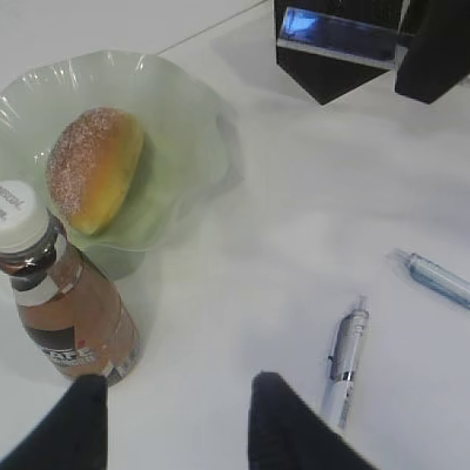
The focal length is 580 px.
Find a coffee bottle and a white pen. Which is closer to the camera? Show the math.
Coffee bottle: at (75, 316), depth ≈ 31.2 cm
White pen: at (349, 341), depth ≈ 36.0 cm
Depths: 31.2 < 36.0
Answer: coffee bottle
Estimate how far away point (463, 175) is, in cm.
42.2
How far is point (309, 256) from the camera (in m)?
0.409
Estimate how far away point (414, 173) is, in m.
0.431
